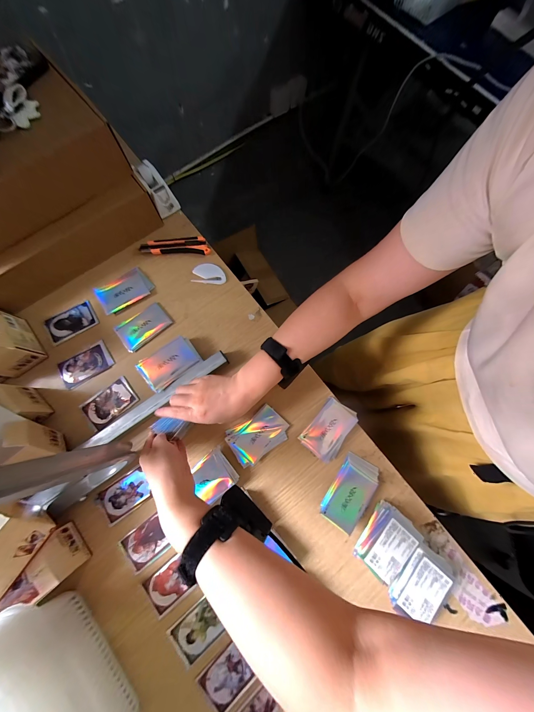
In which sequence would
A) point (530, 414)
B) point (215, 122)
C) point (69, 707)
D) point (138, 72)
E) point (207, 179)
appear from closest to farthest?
point (530, 414) < point (69, 707) < point (138, 72) < point (215, 122) < point (207, 179)

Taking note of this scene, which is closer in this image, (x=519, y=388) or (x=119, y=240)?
(x=519, y=388)

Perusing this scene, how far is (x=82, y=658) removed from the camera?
30.4cm

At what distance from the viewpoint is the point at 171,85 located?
84.1cm

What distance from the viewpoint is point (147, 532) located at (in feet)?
1.278

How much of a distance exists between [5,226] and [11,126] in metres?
0.148

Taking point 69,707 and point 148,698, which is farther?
point 148,698

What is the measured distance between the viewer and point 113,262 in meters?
0.505

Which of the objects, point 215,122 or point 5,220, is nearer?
point 5,220

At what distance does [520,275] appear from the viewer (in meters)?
0.188

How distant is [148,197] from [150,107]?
2.817ft

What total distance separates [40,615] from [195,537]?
26.9 centimetres

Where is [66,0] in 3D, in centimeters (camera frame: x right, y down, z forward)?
(-56.8, -100.4, 66.1)

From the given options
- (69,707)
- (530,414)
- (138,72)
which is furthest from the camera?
(138,72)

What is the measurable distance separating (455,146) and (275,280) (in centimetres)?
155.8

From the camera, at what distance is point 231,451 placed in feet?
1.390

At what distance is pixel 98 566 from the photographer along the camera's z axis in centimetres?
38.2

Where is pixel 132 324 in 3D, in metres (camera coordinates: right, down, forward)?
(-0.271, -0.063, 0.469)

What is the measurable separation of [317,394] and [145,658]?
495mm

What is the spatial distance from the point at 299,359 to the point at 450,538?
0.406m

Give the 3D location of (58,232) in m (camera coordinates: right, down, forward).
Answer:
(-0.364, -0.216, 0.407)

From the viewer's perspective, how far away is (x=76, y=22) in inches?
28.25

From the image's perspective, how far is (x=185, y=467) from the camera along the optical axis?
0.296 meters
